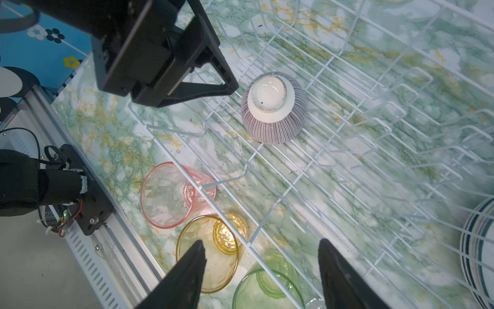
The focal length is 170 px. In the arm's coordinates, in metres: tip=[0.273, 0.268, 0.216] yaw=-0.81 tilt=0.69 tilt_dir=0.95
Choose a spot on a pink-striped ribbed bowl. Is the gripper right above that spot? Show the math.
Pink-striped ribbed bowl: at (274, 107)
Spot straight below the gripper: (278, 207)
Error right in the image: about 0.002 m
Error up in the image: about 0.132 m
Image right, in the arm's axes = (cos(yaw), sin(yaw)) = (cos(-0.81), sin(-0.81)) = (0.689, -0.724)
Image up, in the arm's axes = (-sin(yaw), cos(yaw)) = (0.724, 0.689)
Move = error right * image right + error up * image up = 0.002 * (0.689, -0.724) + 0.132 * (0.724, 0.689) = (0.097, 0.089) m
Target = tip + move = (0.273, 0.268) + (0.097, 0.089) = (0.370, 0.357) m
Distance to move = sqrt(0.097^2 + 0.089^2) = 0.132 m
Lined up (within 0.02 m)? 0.132 >= 0.02, so no
